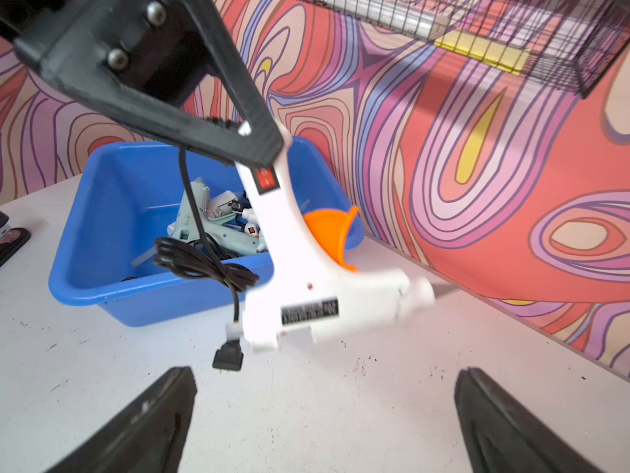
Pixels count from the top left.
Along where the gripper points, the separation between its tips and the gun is 0.044 meters.
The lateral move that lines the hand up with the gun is 0.004 meters to the left.
